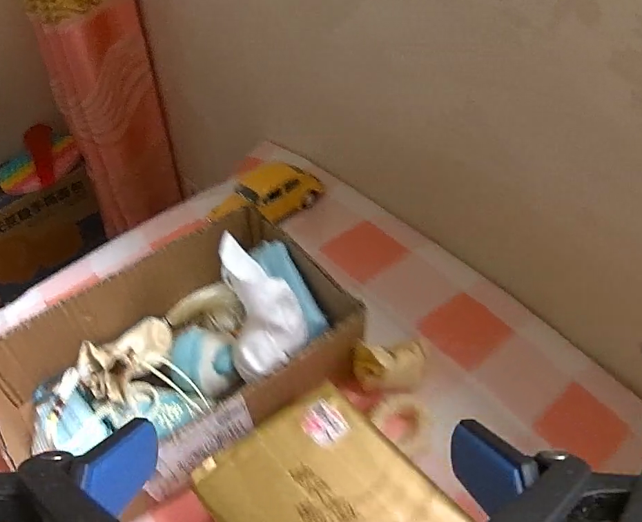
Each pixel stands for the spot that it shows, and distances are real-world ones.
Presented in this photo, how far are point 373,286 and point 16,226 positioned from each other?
31.96 inches

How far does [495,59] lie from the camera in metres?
0.305

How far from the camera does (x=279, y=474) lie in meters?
0.234

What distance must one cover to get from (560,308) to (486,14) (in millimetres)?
215

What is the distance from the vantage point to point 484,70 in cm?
31.6

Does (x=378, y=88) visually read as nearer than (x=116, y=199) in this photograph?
Yes

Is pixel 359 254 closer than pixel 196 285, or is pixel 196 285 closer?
pixel 196 285

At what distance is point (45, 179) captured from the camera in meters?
0.901

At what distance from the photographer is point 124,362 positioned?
0.905ft

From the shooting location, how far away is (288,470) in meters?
0.235

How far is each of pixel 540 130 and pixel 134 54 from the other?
2.191 feet

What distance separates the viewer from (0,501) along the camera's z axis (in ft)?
0.238

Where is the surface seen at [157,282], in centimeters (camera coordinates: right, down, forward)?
(-11.8, 1.5, 35.7)

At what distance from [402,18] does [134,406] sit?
326 mm

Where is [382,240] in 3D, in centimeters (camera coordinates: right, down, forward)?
(5.3, -1.8, 44.0)

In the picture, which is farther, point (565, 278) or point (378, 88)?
point (378, 88)

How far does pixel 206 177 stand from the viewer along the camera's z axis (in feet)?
2.696
